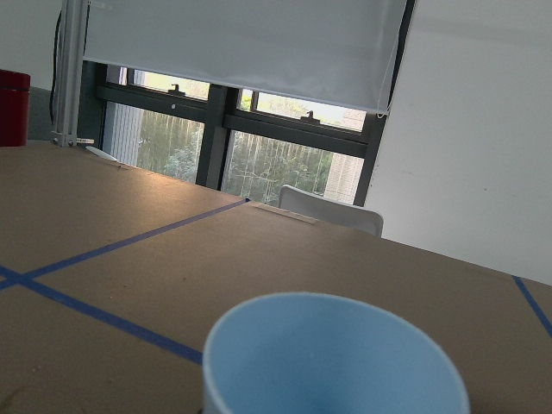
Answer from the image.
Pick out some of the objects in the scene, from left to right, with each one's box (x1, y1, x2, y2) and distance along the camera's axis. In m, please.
- red container: [0, 70, 30, 147], 0.713 m
- white roller blind: [85, 0, 406, 113], 1.829 m
- window: [222, 131, 362, 205], 2.203 m
- white chair: [279, 185, 383, 237], 1.229 m

